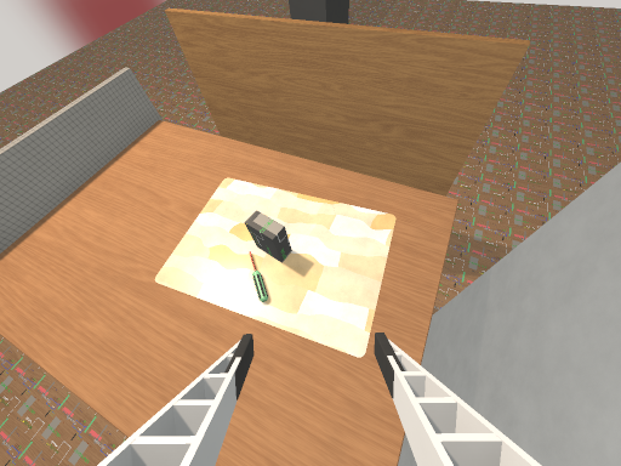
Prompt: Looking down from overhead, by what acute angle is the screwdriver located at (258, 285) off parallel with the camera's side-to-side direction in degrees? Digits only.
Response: 68

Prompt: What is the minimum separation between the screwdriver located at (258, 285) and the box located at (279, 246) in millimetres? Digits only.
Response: 18

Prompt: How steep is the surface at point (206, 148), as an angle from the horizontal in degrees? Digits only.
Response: 0

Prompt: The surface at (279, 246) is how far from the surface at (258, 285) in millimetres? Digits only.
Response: 87

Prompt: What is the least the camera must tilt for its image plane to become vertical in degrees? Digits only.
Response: 58

